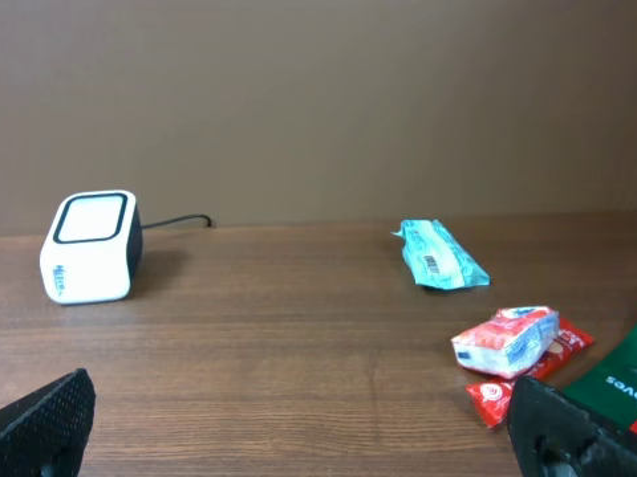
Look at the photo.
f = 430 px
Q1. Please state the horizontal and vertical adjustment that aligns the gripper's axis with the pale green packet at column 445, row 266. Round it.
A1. 6 inches to the right / 6 inches down

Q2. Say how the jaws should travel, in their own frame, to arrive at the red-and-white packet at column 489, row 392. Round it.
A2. 5 inches to the right / 6 inches down / 7 inches forward

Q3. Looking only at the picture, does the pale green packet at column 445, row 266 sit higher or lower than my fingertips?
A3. higher

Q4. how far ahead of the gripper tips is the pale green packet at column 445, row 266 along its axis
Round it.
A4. around 13 inches

